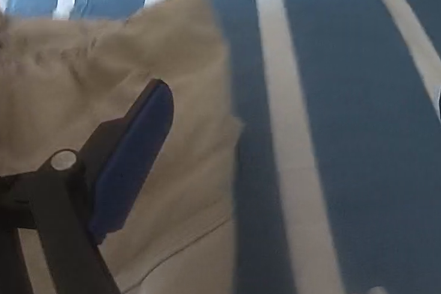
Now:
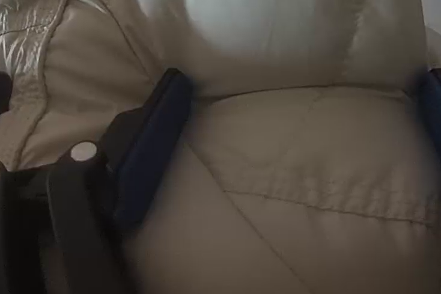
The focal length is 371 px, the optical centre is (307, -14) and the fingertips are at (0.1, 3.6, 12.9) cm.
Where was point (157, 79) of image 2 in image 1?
[139, 90]
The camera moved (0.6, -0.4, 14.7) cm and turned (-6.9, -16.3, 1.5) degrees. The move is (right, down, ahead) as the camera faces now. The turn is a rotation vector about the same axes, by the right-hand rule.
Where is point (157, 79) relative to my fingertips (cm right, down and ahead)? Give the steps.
Match in image 1: (139, 90)
Lens distortion: too large to triangulate
Estimated depth: about 11.5 cm
Right of the camera: about -5.1 cm
Down from the camera: about 3.1 cm
Offset = (right, down, depth) - fingertips = (-5.1, 3.1, 11.5) - (0.1, 3.6, 12.9) = (-5.2, -0.5, -1.4) cm
Between the fingers? no
